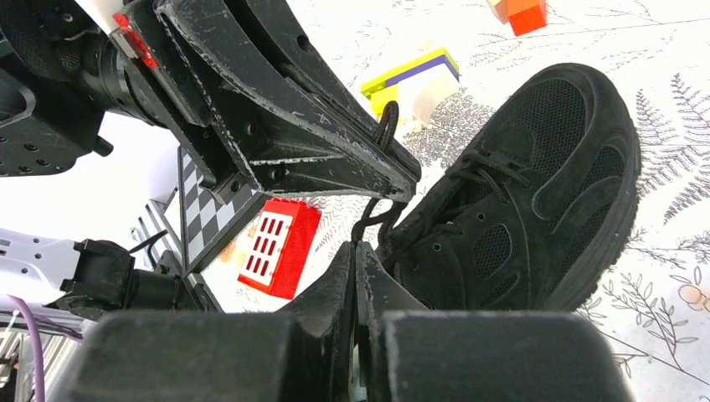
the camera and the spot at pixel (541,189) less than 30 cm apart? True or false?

True

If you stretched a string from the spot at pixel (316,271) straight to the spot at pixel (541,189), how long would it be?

24.0 cm

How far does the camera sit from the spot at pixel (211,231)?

49.7 cm

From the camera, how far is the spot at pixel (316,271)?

37.2 cm

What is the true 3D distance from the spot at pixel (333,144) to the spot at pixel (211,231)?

39.0 cm

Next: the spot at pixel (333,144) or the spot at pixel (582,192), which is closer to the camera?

The spot at pixel (333,144)

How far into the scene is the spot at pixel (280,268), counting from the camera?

36.5 cm

